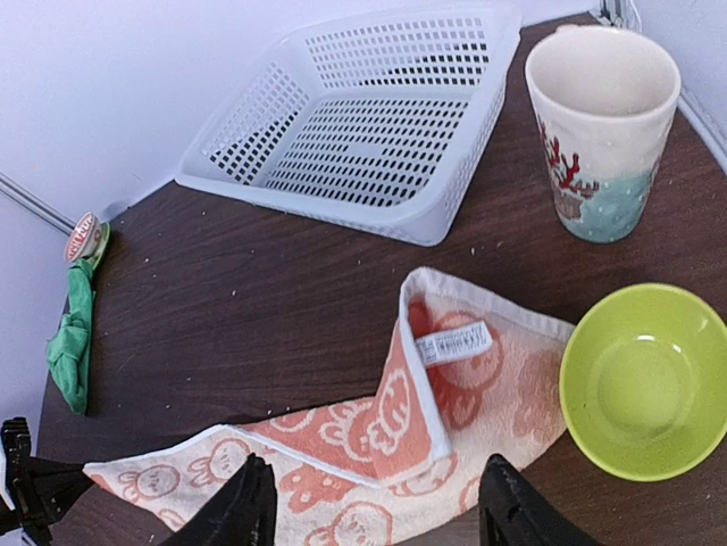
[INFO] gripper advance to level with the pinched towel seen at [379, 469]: 9.9 cm
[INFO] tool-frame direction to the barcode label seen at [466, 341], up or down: Down
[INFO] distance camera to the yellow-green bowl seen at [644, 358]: 20.4 cm
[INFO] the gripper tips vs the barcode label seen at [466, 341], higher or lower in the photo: Lower
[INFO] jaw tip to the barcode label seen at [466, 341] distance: 13.7 cm
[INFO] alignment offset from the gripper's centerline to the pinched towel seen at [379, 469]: Right 0.5 cm / down 12.8 cm
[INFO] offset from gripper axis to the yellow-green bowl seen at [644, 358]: Right 17.9 cm / down 4.8 cm
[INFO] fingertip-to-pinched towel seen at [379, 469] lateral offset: Right 0.5 cm
